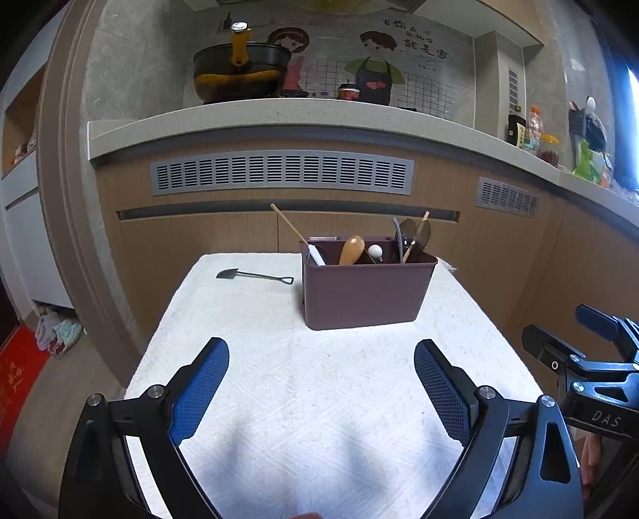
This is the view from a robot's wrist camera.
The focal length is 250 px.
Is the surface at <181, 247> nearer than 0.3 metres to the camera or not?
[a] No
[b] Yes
a
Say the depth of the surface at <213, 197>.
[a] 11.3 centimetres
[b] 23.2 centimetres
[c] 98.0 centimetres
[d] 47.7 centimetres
d
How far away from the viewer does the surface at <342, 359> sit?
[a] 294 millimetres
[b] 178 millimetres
a
